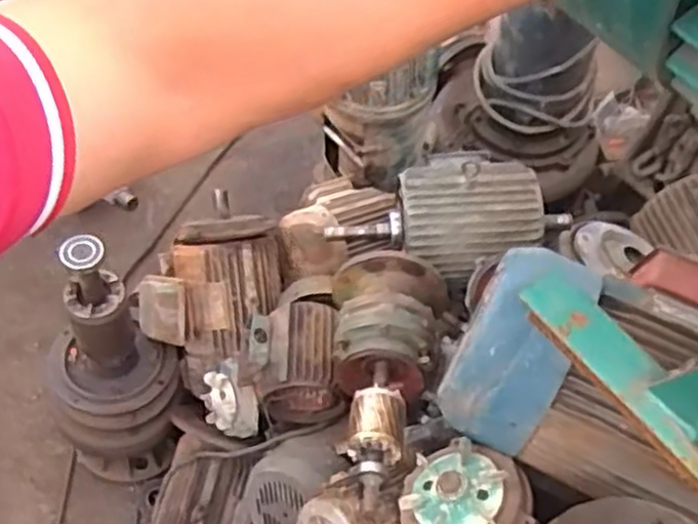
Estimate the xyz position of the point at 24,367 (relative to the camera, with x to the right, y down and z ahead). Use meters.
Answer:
(-0.711, 0.230, 1.603)

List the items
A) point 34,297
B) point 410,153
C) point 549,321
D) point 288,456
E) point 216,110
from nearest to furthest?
point 216,110, point 549,321, point 288,456, point 410,153, point 34,297

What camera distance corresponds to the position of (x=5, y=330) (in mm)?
1704

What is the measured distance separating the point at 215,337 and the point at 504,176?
1.814 ft

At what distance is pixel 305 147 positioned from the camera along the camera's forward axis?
193.6cm

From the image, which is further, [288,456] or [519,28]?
[519,28]

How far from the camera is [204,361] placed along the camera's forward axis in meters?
1.314

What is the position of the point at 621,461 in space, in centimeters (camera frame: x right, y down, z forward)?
(30.5, 22.5, 85.5)

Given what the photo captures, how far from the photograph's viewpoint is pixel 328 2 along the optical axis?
0.317m

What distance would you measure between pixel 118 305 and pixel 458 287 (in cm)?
53.6

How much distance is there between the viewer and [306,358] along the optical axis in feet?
3.743

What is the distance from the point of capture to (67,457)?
1488 mm

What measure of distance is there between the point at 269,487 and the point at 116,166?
90.3cm

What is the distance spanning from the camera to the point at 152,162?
329 mm

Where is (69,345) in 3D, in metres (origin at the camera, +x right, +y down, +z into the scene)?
(-0.495, 0.147, 1.303)

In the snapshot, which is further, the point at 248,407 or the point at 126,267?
the point at 126,267

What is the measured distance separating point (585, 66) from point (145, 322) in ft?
3.197

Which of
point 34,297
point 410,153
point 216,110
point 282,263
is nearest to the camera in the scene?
point 216,110

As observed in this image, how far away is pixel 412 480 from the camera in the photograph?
3.180 feet

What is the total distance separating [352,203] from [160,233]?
0.675 meters

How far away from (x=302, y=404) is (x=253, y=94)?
908 mm

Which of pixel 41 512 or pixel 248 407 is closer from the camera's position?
pixel 248 407

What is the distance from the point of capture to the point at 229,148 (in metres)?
1.936
